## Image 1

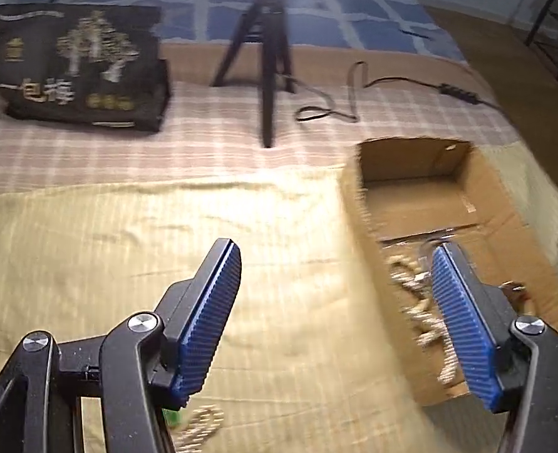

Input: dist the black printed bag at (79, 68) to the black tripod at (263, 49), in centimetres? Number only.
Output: 21.0
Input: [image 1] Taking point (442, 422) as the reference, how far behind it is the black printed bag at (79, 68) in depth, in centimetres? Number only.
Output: 6.7
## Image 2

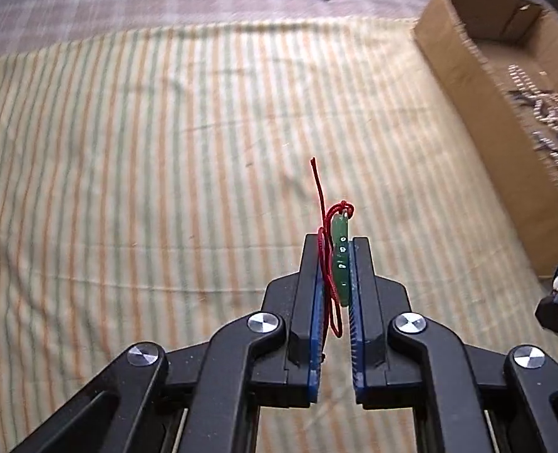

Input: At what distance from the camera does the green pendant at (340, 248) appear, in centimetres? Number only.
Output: 11.9
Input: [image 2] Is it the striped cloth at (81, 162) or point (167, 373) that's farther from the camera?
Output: striped cloth at (81, 162)
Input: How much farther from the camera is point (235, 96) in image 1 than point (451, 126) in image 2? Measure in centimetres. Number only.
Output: 20.9
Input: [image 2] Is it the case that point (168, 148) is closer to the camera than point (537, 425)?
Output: no
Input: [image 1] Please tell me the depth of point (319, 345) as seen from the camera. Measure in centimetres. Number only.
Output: 32.3
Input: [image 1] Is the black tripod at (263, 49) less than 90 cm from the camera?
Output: yes
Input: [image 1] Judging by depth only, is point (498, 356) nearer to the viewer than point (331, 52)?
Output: yes
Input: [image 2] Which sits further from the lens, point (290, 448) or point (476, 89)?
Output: point (476, 89)
